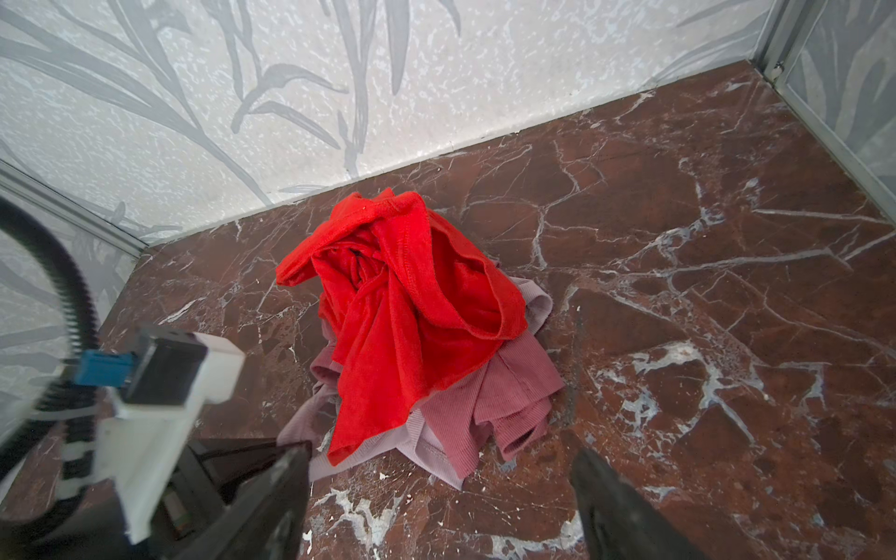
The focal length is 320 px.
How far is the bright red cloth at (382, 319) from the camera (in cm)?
25.7
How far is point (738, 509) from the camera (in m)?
0.21
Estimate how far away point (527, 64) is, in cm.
43.1
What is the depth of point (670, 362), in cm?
26.6
